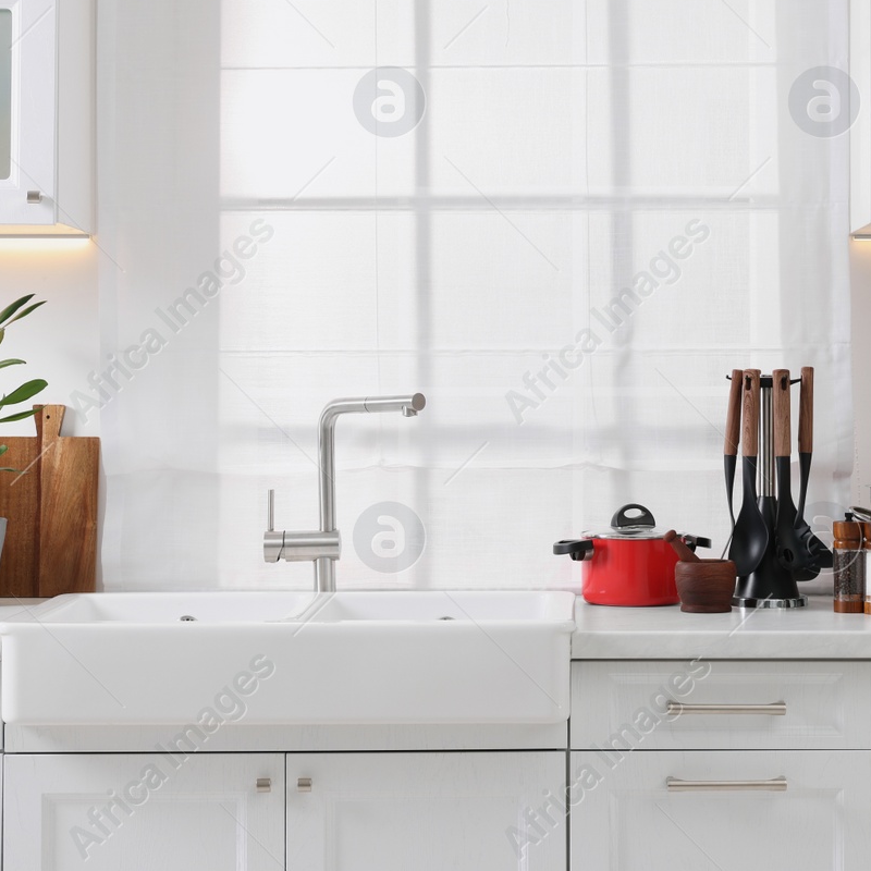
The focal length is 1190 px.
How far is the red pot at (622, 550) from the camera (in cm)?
209.0
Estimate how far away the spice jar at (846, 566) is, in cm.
204.1
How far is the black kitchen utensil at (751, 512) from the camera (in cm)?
211.1
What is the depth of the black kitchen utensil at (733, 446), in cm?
218.9
